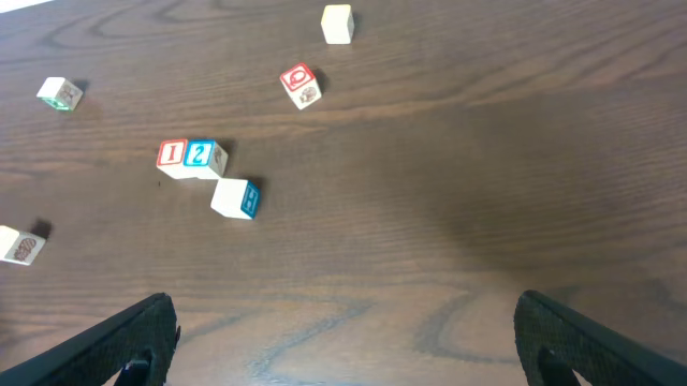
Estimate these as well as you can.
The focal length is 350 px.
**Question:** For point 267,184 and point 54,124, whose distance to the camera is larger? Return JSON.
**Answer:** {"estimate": "point 54,124"}

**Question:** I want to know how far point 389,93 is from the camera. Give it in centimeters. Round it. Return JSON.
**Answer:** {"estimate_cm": 37}

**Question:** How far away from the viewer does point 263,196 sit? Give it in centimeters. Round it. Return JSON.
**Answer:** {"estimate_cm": 35}

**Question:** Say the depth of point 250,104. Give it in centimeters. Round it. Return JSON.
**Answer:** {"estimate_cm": 40}

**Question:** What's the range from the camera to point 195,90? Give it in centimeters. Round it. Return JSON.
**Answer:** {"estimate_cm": 43}

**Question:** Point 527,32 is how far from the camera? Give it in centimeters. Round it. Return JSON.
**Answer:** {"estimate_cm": 37}

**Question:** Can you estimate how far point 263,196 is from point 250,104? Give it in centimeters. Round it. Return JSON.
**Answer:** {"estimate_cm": 12}

